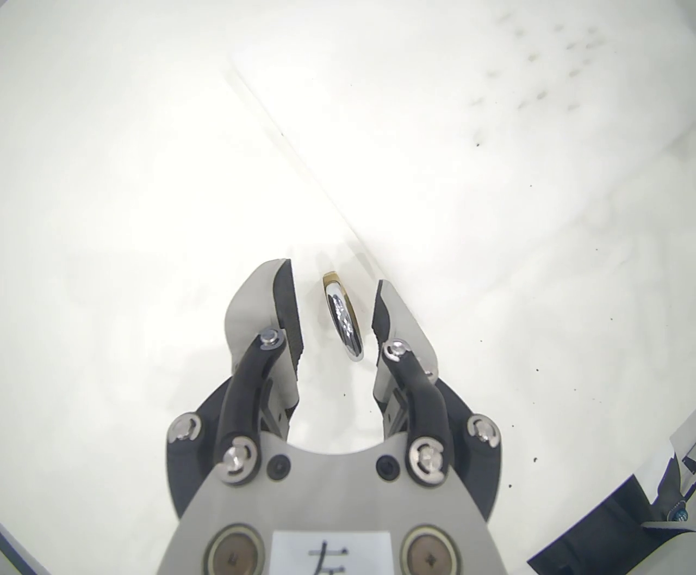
Q: Not the pixel distance, the real one: how far is the spot at (257, 61) from the spot at (575, 318) (mm)?
A: 265 mm
Q: How far back from the lens is the spot at (515, 130) (mm)?
A: 155 mm
Q: Let me know the depth of the spot at (97, 302). Answer in mm.
A: 162 mm
Q: Say how far the spot at (97, 302) is from the spot at (318, 98). Answer in mm.
A: 191 mm
Q: What's the 3D distance the spot at (517, 281) to the spot at (515, 130) (mm)?
A: 95 mm
Q: I'd like the distance from the camera to the spot at (419, 214). Answer in mm.
A: 160 mm
Q: How far back from the lens is the spot at (257, 61) (mm)?
A: 149 mm
